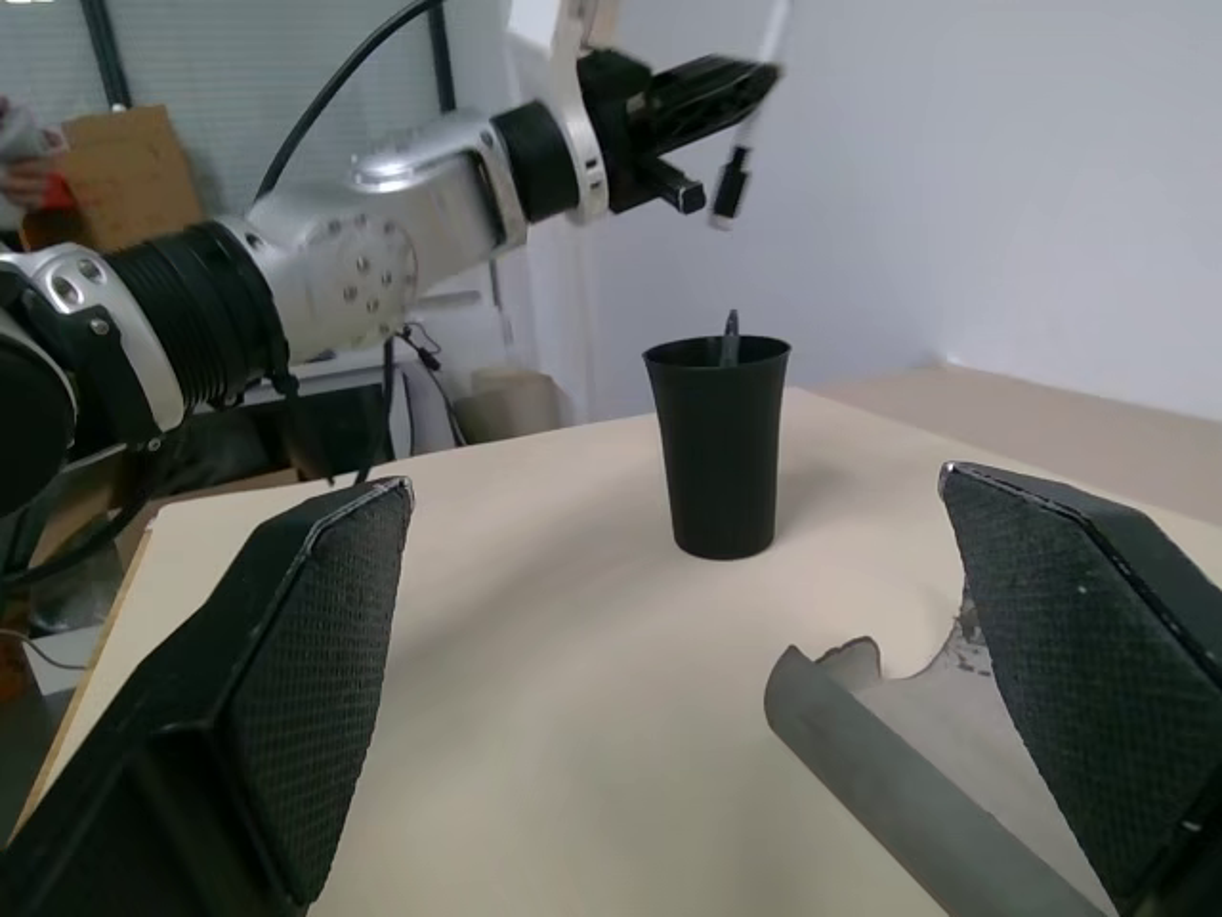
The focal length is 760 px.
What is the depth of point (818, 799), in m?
0.259
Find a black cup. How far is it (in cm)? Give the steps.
Position in the image: (718, 491)
Opposite edges: (716, 337), (716, 558)
Apparent size = 558 - 337 = 221 px
True size ~ 13.2 cm
Distance = focal length * true size / apparent size = 760 * 13.2 / 221 = 45.4 cm
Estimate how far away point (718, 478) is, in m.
0.410
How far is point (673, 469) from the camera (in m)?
0.421
